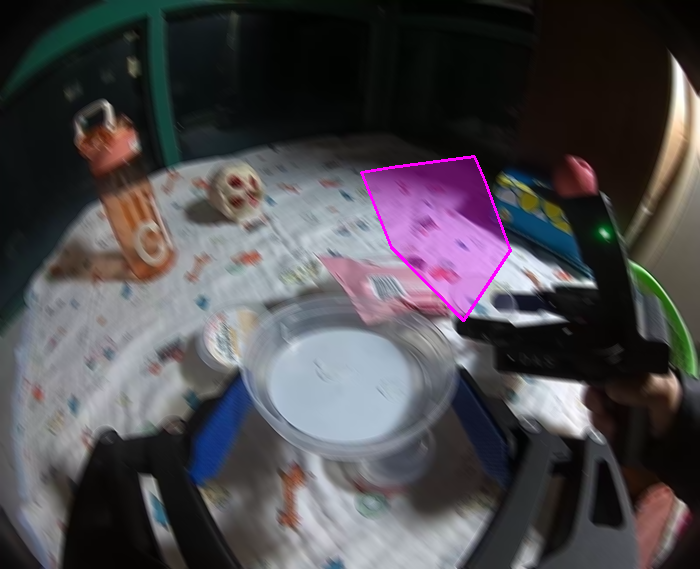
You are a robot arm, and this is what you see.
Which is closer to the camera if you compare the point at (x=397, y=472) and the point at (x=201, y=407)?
the point at (x=201, y=407)

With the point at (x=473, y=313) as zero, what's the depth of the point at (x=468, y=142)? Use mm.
330 mm

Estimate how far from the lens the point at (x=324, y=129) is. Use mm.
637 mm

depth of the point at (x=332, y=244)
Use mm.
338 mm

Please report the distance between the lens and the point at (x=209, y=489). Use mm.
143 mm

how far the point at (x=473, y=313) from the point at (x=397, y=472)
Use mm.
181 mm

